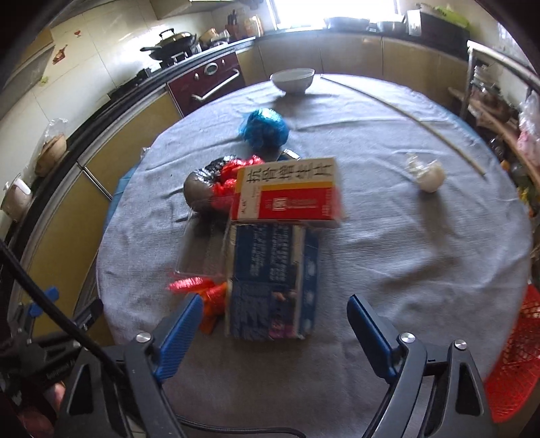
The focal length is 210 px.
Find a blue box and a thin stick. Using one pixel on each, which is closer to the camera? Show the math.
Blue box: at (274, 259), depth ≈ 15.2 cm
Thin stick: at (426, 126), depth ≈ 28.8 cm
Depths: 15.2 < 28.8
Closer to the camera: blue box
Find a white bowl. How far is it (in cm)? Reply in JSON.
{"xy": [297, 79], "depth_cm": 39.4}
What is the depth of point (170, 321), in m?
0.08
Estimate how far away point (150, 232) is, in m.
0.28
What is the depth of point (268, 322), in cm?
14.5
